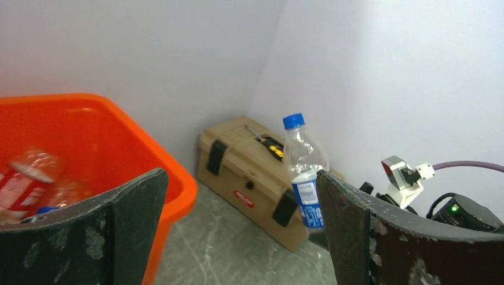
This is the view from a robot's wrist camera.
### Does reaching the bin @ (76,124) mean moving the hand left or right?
left

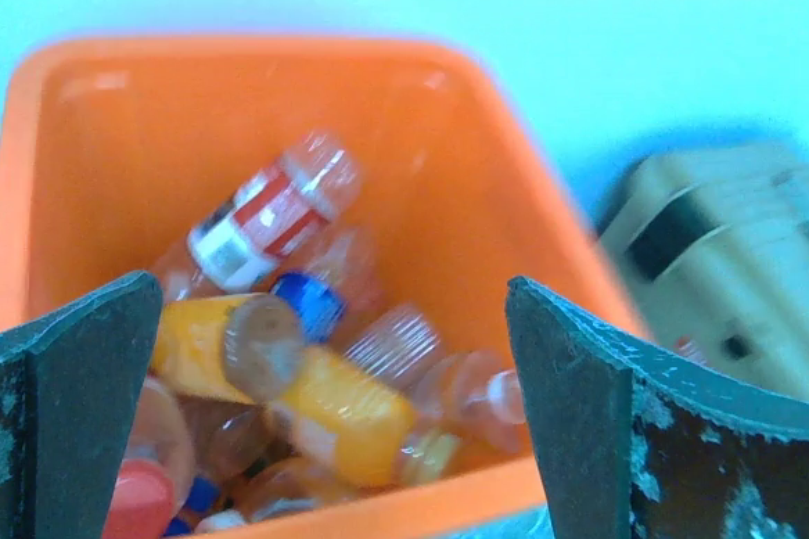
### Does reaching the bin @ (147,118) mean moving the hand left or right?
left

